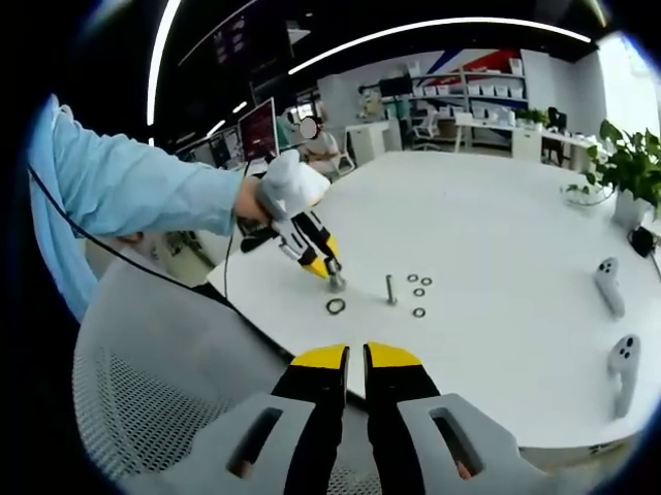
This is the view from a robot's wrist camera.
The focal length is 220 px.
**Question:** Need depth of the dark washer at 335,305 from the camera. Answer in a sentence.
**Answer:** From the lens, the dark washer at 335,305 is about 0.37 m away.

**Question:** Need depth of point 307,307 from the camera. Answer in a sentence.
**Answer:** From the lens, point 307,307 is about 0.38 m away.

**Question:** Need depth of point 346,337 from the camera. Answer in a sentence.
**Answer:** From the lens, point 346,337 is about 0.31 m away.

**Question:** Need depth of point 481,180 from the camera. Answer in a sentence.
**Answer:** From the lens, point 481,180 is about 0.65 m away.

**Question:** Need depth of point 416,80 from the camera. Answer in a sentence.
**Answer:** From the lens, point 416,80 is about 3.99 m away.

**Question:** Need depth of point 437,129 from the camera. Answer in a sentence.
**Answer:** From the lens, point 437,129 is about 3.71 m away.

